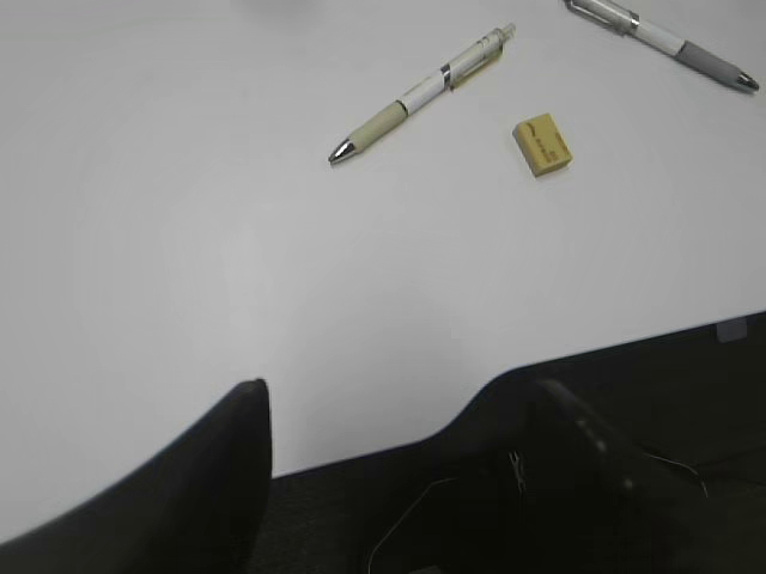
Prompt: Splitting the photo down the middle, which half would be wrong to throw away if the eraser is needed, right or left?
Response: right

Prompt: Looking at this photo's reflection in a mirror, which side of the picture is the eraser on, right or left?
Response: left

